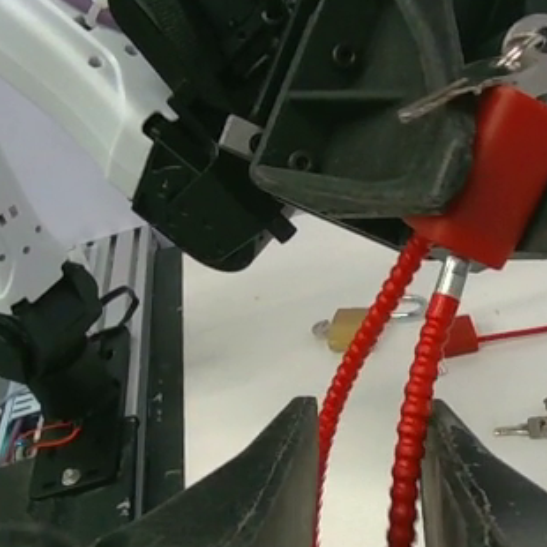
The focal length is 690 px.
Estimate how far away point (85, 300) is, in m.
0.539
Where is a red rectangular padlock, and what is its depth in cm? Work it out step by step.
Pixel: (524, 134)
Edges: (452, 251), (532, 98)
Size in the image = sqrt((532 - 452)**2 + (251 - 98)**2) = 173 px
Real size ~ 3.0 cm
Distance from the camera = focal length * real size / size in the image = 690 * 3.0 / 173 = 12.0 cm
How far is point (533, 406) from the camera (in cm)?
52.6
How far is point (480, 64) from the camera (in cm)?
12.6
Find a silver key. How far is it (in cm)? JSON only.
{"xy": [539, 426], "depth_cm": 50.6}
